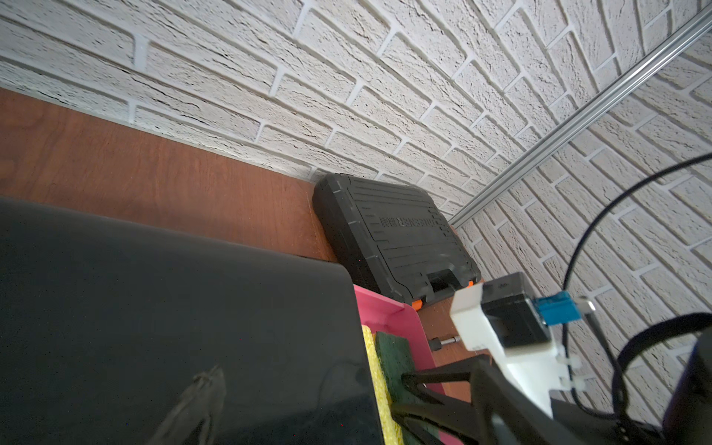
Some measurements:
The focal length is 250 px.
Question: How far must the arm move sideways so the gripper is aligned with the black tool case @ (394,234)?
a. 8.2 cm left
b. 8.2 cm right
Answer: b

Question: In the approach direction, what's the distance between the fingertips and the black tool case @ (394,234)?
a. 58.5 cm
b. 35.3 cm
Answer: b

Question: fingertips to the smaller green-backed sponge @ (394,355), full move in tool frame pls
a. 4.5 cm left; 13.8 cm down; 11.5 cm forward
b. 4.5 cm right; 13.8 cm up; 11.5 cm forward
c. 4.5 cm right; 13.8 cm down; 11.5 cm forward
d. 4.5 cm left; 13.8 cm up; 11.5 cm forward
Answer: c

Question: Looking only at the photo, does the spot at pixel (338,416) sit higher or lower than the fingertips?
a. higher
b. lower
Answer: b

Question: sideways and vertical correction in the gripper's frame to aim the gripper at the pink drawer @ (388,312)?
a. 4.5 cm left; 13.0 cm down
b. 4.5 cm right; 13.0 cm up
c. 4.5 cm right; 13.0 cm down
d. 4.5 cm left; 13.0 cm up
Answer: c

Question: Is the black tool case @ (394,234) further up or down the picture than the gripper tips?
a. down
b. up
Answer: b

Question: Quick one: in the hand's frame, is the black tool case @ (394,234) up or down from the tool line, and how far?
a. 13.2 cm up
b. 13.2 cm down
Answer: b

